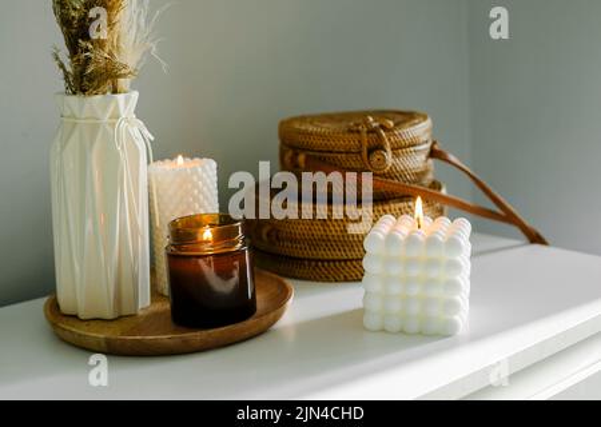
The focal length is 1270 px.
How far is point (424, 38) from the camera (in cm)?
152.2
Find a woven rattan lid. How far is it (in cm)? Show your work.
Location: (355, 130)
Edges: (279, 134), (432, 126)
Size in pixels = √((432 - 279)² + (134 - 126)²) = 153 px
Physical size ≈ 14.8 cm
Depth = focal length · physical size / size in pixels = 1270 · 14.8 / 153 = 122.8 cm
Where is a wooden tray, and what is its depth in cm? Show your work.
Location: (162, 326)
Edges: (60, 336), (285, 310)
Size in pixels = √((285 - 60)² + (336 - 310)²) = 226 px
Physical size ≈ 19.0 cm
Depth = focal length · physical size / size in pixels = 1270 · 19.0 / 226 = 106.8 cm
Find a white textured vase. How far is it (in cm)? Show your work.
Location: (102, 207)
Edges: (99, 98), (102, 316)
Size in pixels = √((102 - 99)² + (316 - 98)²) = 218 px
Physical size ≈ 18.7 cm
Depth = focal length · physical size / size in pixels = 1270 · 18.7 / 218 = 108.9 cm
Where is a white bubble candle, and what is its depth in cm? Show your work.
Location: (417, 275)
Edges: (410, 334), (421, 200)
Size in pixels = √((421 - 410)² + (334 - 200)²) = 134 px
Physical size ≈ 11.3 cm
Depth = focal length · physical size / size in pixels = 1270 · 11.3 / 134 = 107.1 cm
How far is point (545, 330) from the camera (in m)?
1.074
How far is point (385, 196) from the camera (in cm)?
123.5
